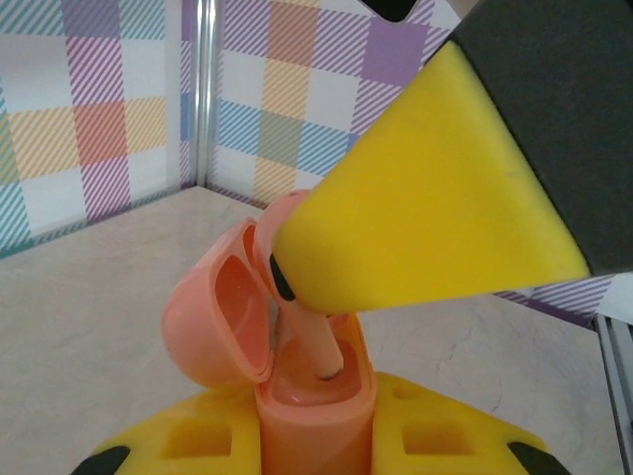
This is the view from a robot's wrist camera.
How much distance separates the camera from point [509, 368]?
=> 19.2 inches.
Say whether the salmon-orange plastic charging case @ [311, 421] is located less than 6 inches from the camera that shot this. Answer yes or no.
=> Yes.
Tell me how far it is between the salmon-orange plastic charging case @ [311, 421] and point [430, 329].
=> 19.6 inches.
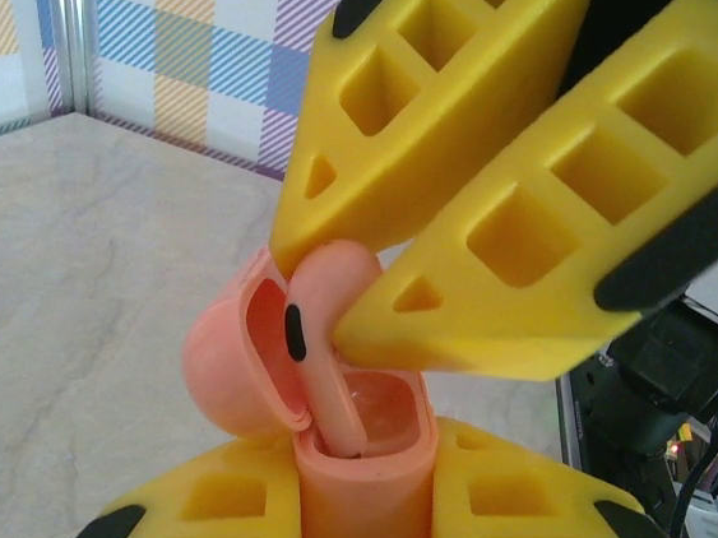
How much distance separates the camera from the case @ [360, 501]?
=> 2.5 inches.
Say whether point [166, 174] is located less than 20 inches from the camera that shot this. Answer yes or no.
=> No.
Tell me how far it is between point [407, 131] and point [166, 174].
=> 25.1 inches.
